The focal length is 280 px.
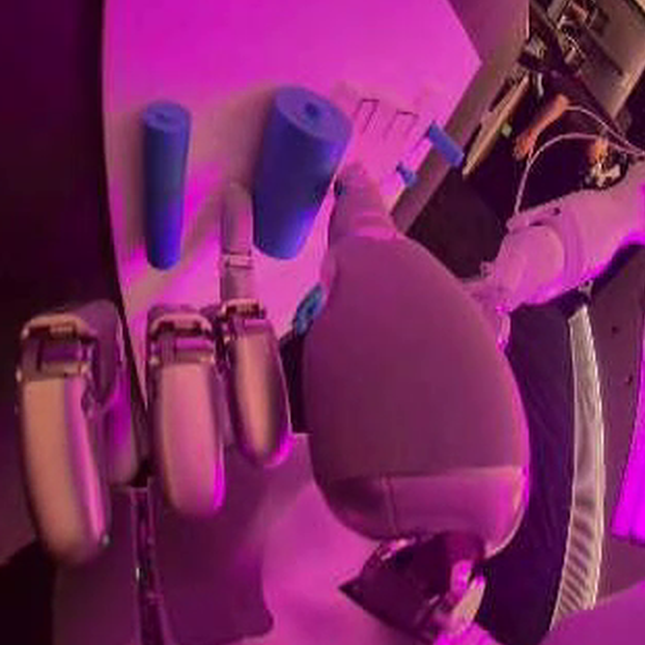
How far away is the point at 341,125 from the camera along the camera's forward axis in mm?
100

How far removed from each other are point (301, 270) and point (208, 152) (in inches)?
6.98

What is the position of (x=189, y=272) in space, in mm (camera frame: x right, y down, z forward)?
(-70, -20, 135)

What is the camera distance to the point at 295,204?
115mm

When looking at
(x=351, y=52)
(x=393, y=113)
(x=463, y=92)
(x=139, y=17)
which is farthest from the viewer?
(x=463, y=92)

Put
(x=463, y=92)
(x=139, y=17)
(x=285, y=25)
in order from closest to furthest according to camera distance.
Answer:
(x=139, y=17)
(x=285, y=25)
(x=463, y=92)

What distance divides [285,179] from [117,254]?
73 mm

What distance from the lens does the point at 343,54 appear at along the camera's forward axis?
10.2 centimetres

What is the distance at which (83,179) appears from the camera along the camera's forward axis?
0.062 meters

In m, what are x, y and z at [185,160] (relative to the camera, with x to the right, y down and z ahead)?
(-0.041, -0.039, 0.071)

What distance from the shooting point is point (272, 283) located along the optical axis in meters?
0.227

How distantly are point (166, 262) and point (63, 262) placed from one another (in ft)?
0.138

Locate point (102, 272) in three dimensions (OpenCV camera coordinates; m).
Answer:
(-0.091, -0.014, 0.092)

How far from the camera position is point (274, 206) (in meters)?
0.117

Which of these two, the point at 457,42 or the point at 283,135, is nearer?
the point at 283,135

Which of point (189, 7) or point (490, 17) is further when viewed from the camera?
point (490, 17)

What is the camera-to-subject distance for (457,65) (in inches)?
7.94

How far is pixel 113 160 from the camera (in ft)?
0.209

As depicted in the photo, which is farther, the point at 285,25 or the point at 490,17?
the point at 490,17

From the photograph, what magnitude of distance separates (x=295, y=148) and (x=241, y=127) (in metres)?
0.023

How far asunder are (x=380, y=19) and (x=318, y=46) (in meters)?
0.041

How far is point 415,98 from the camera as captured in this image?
0.603 feet

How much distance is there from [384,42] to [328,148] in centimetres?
7.4
